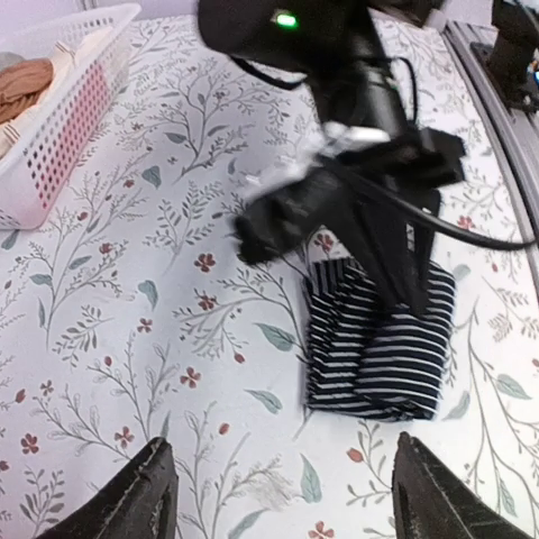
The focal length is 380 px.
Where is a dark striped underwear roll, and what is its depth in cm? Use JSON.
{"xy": [375, 367], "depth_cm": 22.8}
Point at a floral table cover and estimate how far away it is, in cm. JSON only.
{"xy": [93, 334], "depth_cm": 26.2}
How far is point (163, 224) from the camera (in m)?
0.319
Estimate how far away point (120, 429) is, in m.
0.224
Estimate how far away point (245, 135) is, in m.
0.382
